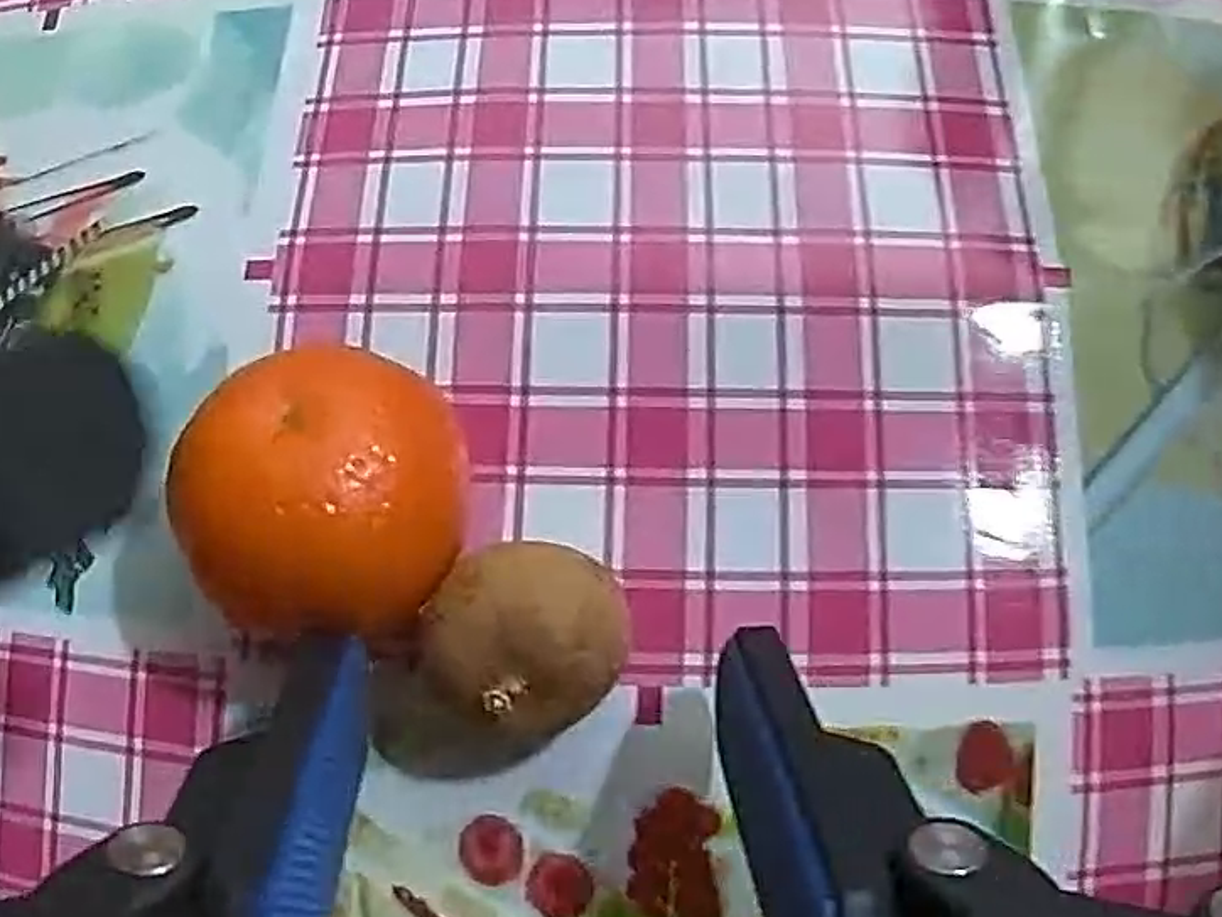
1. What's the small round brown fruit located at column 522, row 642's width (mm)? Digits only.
24
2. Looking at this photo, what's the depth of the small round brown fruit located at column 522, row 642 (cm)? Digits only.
11.8
